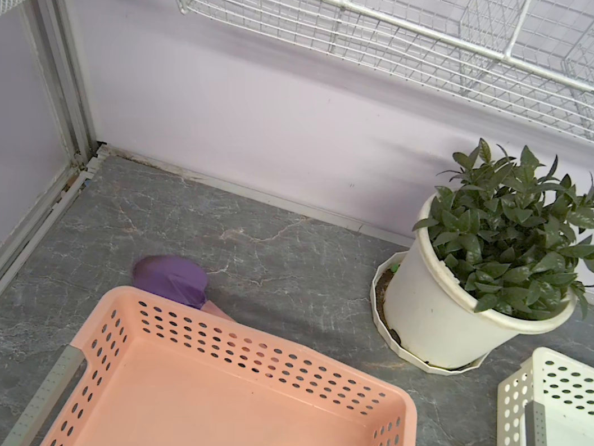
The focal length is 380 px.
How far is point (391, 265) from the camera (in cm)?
52.8
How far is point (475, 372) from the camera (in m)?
0.47
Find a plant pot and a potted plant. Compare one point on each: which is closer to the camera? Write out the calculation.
Plant pot: pixel (447, 334), depth ≈ 39.7 cm
Potted plant: pixel (485, 283), depth ≈ 34.7 cm
Comparison: 34.7 < 39.7
Closer to the camera: potted plant
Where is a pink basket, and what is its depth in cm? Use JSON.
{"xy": [253, 445], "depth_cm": 37.2}
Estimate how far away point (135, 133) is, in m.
0.55
